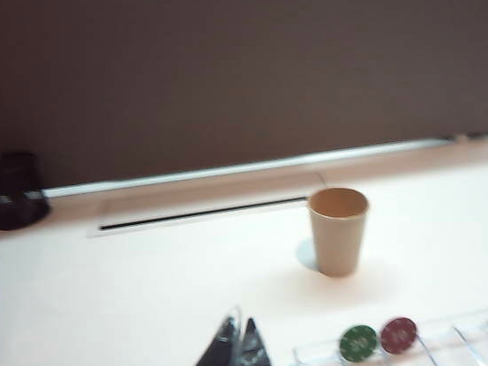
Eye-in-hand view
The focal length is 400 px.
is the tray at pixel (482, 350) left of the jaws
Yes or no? no
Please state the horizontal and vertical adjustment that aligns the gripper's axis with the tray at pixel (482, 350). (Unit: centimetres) right 20.2 cm, then down 25.3 cm
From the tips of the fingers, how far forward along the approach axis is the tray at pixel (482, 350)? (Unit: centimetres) 19.0 cm
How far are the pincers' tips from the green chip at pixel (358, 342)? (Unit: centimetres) 31.4 cm
